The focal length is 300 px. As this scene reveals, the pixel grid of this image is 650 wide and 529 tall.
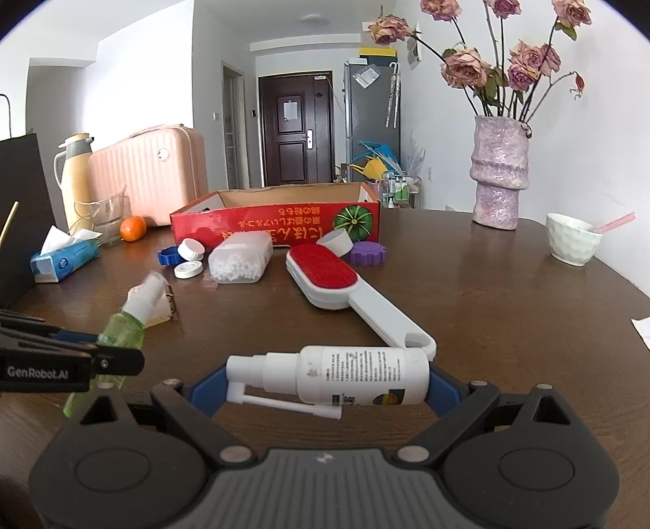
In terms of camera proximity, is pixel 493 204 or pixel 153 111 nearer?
pixel 493 204

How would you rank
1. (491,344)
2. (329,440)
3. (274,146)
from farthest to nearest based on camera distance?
1. (274,146)
2. (491,344)
3. (329,440)

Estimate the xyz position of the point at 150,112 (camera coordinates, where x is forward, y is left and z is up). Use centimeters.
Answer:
(225.8, 176.4, 183.0)

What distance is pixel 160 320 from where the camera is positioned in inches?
11.02

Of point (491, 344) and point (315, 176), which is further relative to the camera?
point (315, 176)

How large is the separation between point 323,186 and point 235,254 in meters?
0.344

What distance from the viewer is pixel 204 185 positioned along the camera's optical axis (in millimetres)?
686

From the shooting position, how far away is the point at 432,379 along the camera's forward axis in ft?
0.388

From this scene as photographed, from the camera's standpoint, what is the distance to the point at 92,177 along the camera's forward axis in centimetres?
55.6

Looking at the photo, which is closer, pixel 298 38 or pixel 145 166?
pixel 145 166

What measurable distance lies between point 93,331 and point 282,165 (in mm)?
4840

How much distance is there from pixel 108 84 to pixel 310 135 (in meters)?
3.153

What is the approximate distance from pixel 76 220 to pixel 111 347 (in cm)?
77.0

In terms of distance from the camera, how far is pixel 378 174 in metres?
2.510

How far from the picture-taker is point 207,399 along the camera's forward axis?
0.105 m

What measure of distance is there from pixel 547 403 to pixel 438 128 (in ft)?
6.125

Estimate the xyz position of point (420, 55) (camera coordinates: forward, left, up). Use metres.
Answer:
(1.588, -0.677, 1.703)

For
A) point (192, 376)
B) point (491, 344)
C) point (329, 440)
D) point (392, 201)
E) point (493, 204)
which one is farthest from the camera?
point (392, 201)

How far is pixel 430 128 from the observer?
1712 millimetres

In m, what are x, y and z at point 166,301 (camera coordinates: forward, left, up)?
(0.279, 0.162, -0.007)

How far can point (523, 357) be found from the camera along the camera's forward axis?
0.215 m

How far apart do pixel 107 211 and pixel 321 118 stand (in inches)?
176.08

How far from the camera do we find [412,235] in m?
0.506
